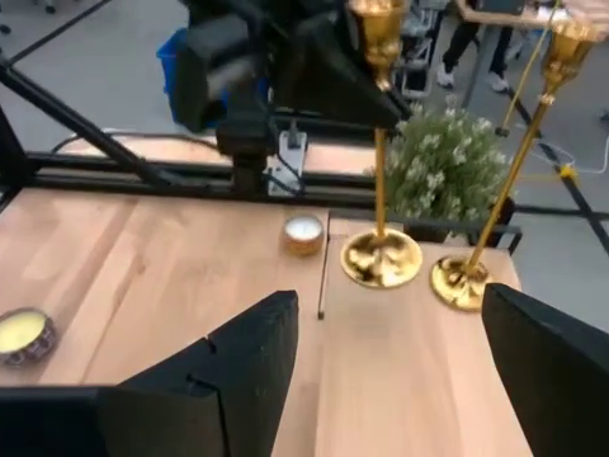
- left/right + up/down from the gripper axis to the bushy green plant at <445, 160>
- To line the gripper up with the bushy green plant at <445, 160> in its own frame, it should move 0.104 m to the right and 0.039 m down.
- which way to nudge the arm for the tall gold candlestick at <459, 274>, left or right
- Relative to the gripper, the tall gold candlestick at <459, 274> is on the right.
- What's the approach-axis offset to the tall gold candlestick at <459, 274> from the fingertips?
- In the pointing direction, the distance still to close between the jaws and the tall gold candlestick at <459, 274> is 0.268 m.
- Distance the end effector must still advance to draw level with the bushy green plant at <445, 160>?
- Moving straight along its axis, the tool tip reaches the level of the bushy green plant at <445, 160> after 0.402 m.
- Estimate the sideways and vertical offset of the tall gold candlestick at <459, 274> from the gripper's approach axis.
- The in-plane displacement from the gripper axis to the tall gold candlestick at <459, 274> amounts to 0.097 m to the right and 0.127 m down.
